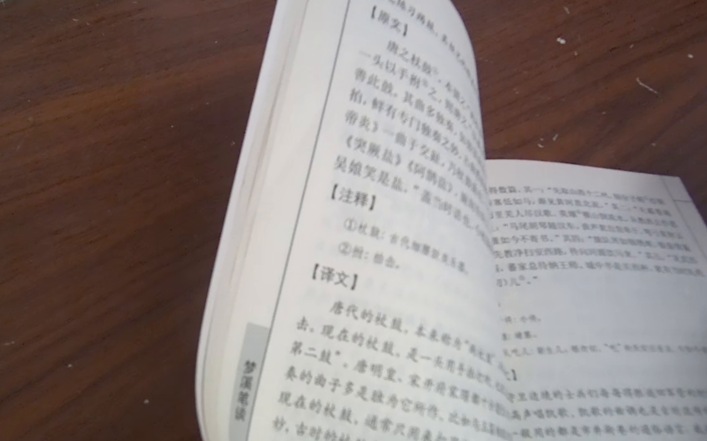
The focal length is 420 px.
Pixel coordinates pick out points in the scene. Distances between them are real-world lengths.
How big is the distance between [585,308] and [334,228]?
0.13 m

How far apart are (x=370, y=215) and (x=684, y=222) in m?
0.19

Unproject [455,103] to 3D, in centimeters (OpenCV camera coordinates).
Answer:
(3.1, -3.4, 15.0)

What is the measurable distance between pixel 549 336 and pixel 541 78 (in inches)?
5.55

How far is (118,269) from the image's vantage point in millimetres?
153

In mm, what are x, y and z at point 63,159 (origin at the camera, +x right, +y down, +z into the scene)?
(-128, -26, 169)

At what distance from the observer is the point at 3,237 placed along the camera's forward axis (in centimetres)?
14.7

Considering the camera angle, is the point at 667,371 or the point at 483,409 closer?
the point at 483,409

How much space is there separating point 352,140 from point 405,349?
54 mm

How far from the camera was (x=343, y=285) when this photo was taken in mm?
106

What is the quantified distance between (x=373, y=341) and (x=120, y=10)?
215mm

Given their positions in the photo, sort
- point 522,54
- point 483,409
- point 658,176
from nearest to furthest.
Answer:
point 483,409
point 658,176
point 522,54

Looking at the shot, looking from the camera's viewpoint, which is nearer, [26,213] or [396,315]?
[396,315]

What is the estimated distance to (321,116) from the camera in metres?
0.12

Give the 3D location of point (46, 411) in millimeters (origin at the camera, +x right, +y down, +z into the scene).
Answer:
(-106, 62, 123)

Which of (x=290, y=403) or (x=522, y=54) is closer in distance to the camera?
(x=290, y=403)

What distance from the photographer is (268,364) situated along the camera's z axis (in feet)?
0.31

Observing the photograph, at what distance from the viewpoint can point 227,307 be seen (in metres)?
0.10

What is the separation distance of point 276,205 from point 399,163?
3.9 cm

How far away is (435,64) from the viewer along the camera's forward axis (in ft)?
0.48

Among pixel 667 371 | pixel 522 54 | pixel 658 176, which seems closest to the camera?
pixel 667 371

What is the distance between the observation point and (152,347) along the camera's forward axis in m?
0.14

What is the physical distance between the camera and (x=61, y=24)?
0.20m
